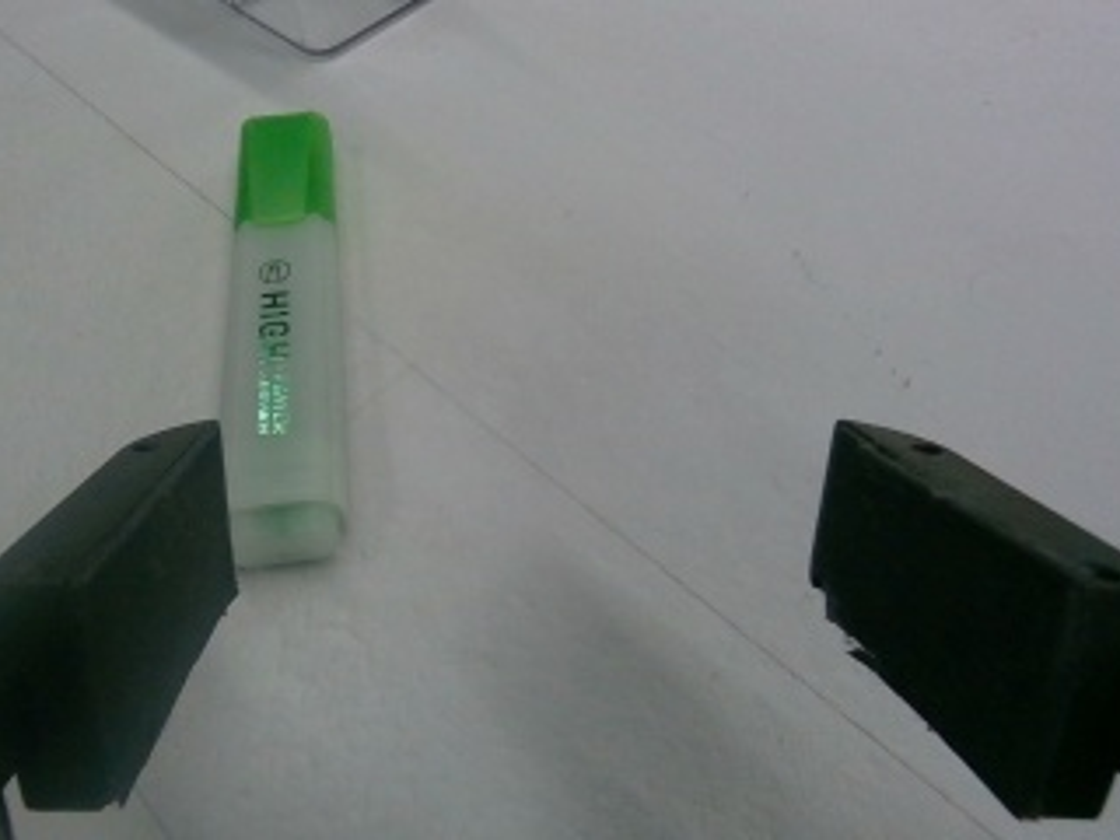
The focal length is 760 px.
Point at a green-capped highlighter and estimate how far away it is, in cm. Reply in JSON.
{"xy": [281, 376], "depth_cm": 15.4}
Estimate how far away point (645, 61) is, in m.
0.229
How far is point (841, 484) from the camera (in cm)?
9.0
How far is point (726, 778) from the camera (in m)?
0.128
